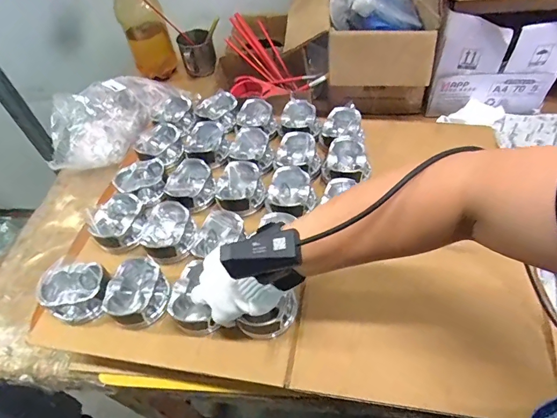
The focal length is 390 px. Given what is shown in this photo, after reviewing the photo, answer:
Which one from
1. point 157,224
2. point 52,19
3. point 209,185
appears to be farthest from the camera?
point 52,19

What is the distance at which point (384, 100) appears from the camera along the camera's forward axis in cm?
82.4

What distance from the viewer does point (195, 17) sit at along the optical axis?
1070 mm

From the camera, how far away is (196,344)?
48.7cm

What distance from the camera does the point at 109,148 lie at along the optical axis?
0.812 metres

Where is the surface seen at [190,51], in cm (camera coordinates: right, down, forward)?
(-21.9, -39.3, 97.4)

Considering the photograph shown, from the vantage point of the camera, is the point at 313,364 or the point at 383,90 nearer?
the point at 313,364

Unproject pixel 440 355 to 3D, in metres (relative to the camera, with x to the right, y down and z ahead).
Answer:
(0.194, 0.175, 0.456)

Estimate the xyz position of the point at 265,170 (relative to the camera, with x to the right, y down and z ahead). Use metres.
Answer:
(-0.023, -0.067, 0.670)

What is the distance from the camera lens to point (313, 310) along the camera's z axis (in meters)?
0.497

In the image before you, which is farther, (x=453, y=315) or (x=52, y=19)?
(x=52, y=19)

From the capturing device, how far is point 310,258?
14.81 inches

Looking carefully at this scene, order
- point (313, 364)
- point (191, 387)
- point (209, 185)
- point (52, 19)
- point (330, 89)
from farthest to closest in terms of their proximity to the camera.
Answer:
point (52, 19) > point (330, 89) > point (209, 185) > point (191, 387) > point (313, 364)

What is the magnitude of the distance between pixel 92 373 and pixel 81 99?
51.1 centimetres

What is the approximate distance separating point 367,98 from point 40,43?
1.036 meters

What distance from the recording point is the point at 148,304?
490 millimetres

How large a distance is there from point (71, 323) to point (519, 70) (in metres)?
0.864

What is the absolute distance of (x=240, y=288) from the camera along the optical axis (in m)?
0.406

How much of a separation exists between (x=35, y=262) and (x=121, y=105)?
0.345 metres

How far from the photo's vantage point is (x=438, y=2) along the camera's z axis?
693mm

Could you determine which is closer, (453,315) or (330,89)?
(453,315)

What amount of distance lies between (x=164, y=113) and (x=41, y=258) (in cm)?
33.6

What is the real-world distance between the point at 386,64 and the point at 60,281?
0.651 metres
